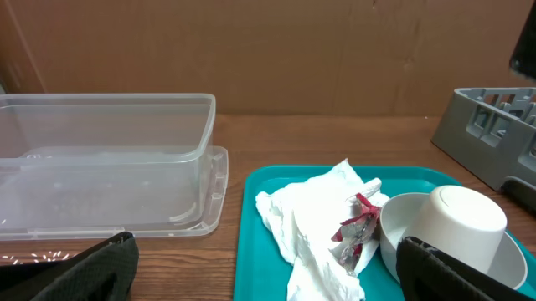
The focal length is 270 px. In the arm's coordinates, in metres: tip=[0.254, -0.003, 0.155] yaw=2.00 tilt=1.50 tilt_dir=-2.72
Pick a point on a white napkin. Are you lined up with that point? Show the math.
White napkin: pixel (304, 211)
Going straight down, the gripper lands: below the picture
Gap right in the picture ~ 0.046 m
Gap up in the picture ~ 0.169 m
Picture right, in the arm's axes = (cos(yaw), sin(yaw)) = (cos(2.00), sin(2.00)) = (-0.416, 0.909)
Picture up, in the arm's axes = (-sin(yaw), cos(yaw)) = (-0.909, -0.416)
Move = gap right * picture right + gap up * picture up = 0.046 * (-0.416, 0.909) + 0.169 * (-0.909, -0.416) = (-0.173, -0.028) m
Goal = tip + move = (0.254, -0.003) + (-0.173, -0.028) = (0.081, -0.031) m
Length of the move = sqrt((-0.173)**2 + (-0.028)**2) = 0.175 m
Lined up (within 0.02 m)? 0.175 >= 0.02, so no
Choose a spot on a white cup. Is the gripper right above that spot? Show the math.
White cup: pixel (458, 222)
Going straight down, the gripper lands: below the picture
Gap right in the picture ~ 0.155 m
Gap up in the picture ~ 0.093 m
Picture right, in the arm's axes = (cos(yaw), sin(yaw)) = (cos(2.00), sin(2.00)) = (-0.416, 0.909)
Picture up, in the arm's axes = (-sin(yaw), cos(yaw)) = (-0.909, -0.416)
Move = gap right * picture right + gap up * picture up = 0.155 * (-0.416, 0.909) + 0.093 * (-0.909, -0.416) = (-0.149, 0.102) m
Goal = tip + move = (0.254, -0.003) + (-0.149, 0.102) = (0.105, 0.099) m
Length of the move = sqrt((-0.149)**2 + 0.102**2) = 0.181 m
Lined up (within 0.02 m)? 0.181 >= 0.02, so no
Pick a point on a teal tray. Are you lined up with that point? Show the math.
Teal tray: pixel (263, 268)
Going straight down, the gripper lands: below the picture
Gap right in the picture ~ 0.001 m
Gap up in the picture ~ 0.110 m
Picture right, in the arm's axes = (cos(yaw), sin(yaw)) = (cos(2.00), sin(2.00)) = (-0.416, 0.909)
Picture up, in the arm's axes = (-sin(yaw), cos(yaw)) = (-0.909, -0.416)
Move = gap right * picture right + gap up * picture up = 0.001 * (-0.416, 0.909) + 0.110 * (-0.909, -0.416) = (-0.100, -0.045) m
Goal = tip + move = (0.254, -0.003) + (-0.100, -0.045) = (0.154, -0.048) m
Length of the move = sqrt((-0.100)**2 + (-0.045)**2) = 0.110 m
Lined up (within 0.02 m)? 0.110 >= 0.02, so no
